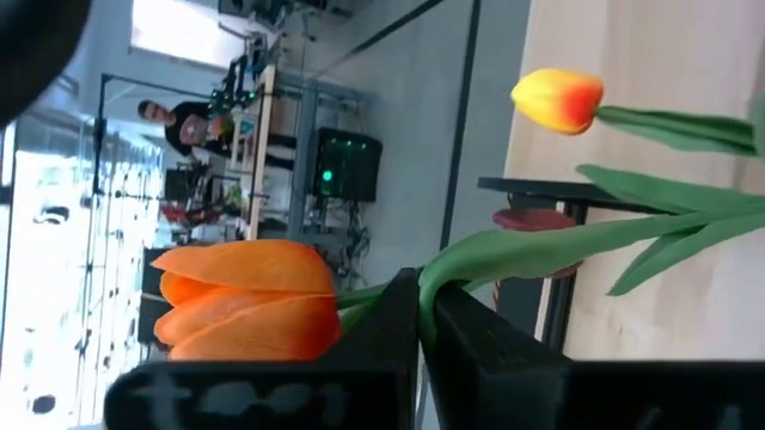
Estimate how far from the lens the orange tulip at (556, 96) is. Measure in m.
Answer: Around 0.202 m
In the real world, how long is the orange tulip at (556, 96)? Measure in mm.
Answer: Around 44 mm
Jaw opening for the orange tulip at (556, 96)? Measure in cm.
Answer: Around 3.0 cm
